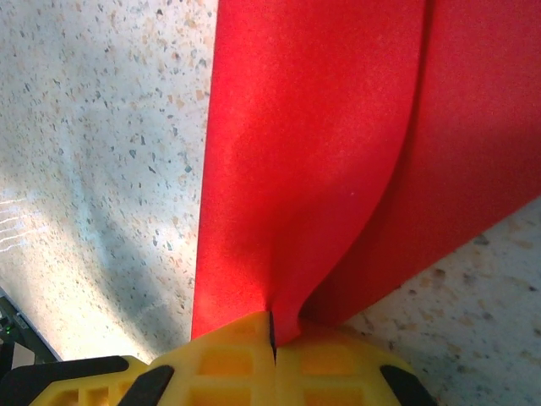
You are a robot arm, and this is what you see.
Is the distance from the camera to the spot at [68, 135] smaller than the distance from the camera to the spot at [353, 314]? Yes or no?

no

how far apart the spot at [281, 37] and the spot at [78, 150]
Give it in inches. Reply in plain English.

Somewhere around 4.9 inches.

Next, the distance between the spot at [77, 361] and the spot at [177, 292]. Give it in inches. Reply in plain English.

Estimated: 1.7 inches.

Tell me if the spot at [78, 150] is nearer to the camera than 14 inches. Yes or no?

yes

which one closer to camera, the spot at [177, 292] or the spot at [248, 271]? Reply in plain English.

The spot at [248, 271] is in front.

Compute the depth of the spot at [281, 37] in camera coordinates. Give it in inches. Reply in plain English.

Roughly 2.6 inches from the viewpoint.

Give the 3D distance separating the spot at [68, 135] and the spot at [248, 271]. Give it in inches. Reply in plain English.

I'd say 4.6 inches.

